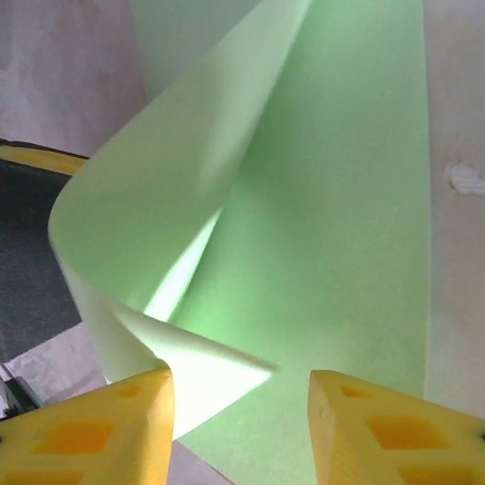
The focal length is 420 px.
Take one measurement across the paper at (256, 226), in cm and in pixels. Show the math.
Real size ~ 8.3 cm
Edge pixels: (50, 226), (428, 226)
Apparent size = 428 - 50 = 378 px
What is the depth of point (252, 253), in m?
0.125
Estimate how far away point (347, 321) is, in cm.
10.3
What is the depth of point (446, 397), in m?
0.087
